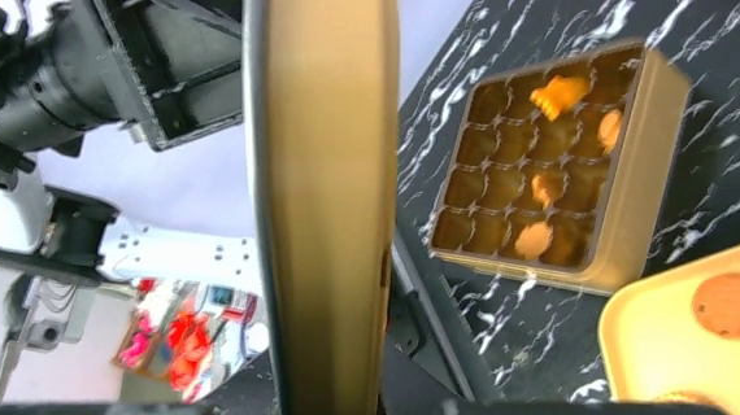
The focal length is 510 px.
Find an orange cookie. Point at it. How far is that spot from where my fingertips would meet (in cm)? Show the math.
Where the fingertips would meet: at (333, 310), depth: about 14.9 cm
Orange cookie: at (722, 296), depth: about 31.4 cm
Ahead = object depth - fingertip depth = 31.4 - 14.9 = 16.5 cm
Right of the fingertips: about 24.1 cm
Down from the fingertips: about 1.3 cm
Straight-line distance = sqrt(ahead^2 + right^2 + down^2) = sqrt(16.5^2 + 24.1^2 + 1.3^2) = 29.2 cm
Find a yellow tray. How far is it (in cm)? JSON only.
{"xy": [660, 354], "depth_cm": 34.1}
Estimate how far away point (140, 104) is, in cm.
22.0
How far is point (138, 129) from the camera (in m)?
0.23
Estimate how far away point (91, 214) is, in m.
0.56
